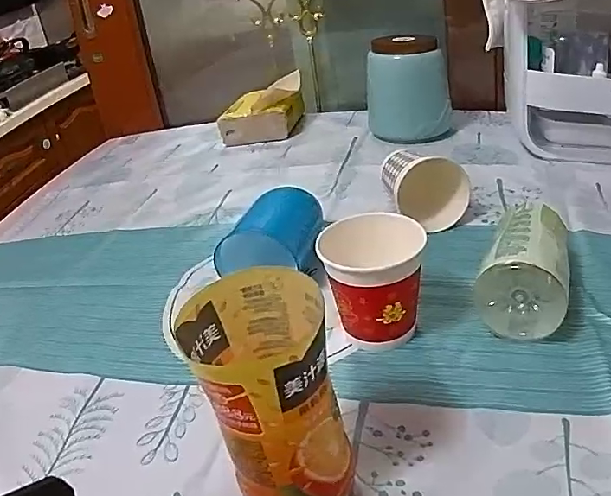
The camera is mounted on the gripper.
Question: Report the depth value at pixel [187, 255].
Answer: It's 51.3 cm away.

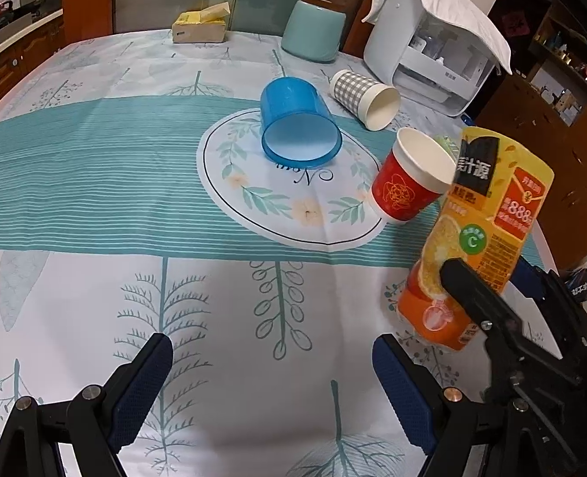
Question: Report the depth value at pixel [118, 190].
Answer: It's 18.7 cm away.

